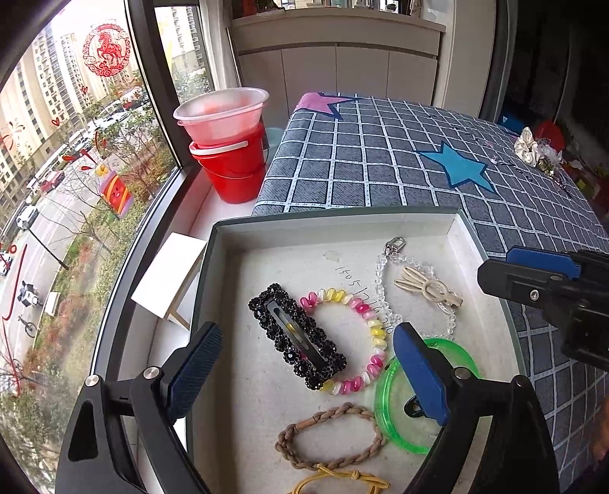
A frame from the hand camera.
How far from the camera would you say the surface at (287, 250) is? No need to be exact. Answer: Roughly 19 cm.
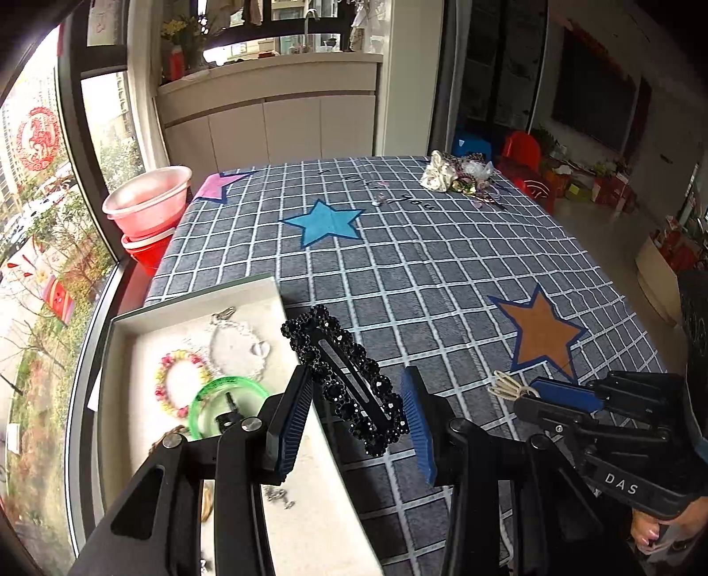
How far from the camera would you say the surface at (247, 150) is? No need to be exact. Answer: Roughly 118 cm.
